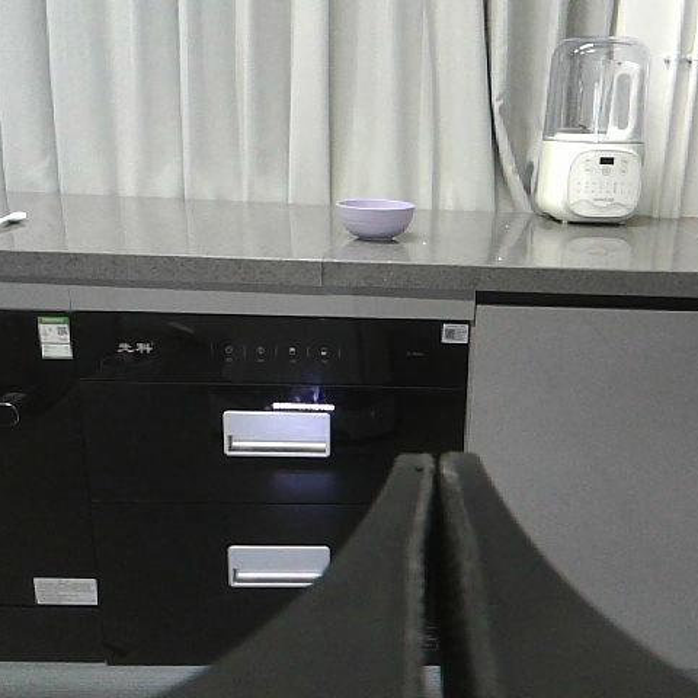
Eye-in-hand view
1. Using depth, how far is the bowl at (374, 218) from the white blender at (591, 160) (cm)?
roughly 51cm
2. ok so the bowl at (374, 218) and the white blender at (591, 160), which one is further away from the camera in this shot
the white blender
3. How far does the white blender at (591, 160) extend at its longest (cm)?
roughly 36cm
